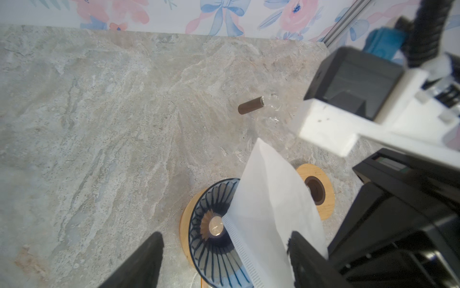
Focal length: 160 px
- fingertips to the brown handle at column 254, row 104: 281 millimetres
